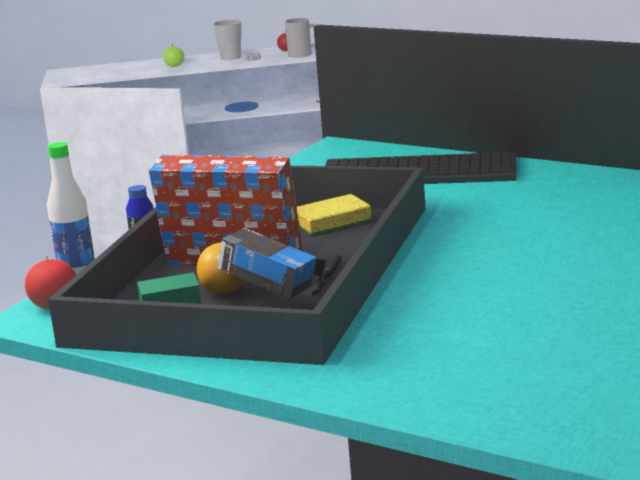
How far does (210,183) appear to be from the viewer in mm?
2098

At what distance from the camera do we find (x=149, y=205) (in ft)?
7.361

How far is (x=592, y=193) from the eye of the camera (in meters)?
2.359

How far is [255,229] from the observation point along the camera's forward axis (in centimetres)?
211.7

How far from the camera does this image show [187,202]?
83.78 inches

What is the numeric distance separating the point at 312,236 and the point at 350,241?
7.0cm

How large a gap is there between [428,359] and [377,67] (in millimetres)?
995

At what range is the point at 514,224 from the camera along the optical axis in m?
2.251

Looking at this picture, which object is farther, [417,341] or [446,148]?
[446,148]

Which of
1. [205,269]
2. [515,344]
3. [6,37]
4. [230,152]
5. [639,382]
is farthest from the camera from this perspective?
[6,37]

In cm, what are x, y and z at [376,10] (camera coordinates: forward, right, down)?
(514.4, 21.3, -86.3)

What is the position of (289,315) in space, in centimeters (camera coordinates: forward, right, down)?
(181.1, -4.0, 10.0)

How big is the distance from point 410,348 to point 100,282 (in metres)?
0.497

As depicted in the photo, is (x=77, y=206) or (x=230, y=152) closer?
(x=77, y=206)

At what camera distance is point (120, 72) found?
160.47 inches

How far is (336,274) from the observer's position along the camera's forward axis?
6.907ft

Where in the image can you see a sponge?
(333, 215)

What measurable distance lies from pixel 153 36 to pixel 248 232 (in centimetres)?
411.7
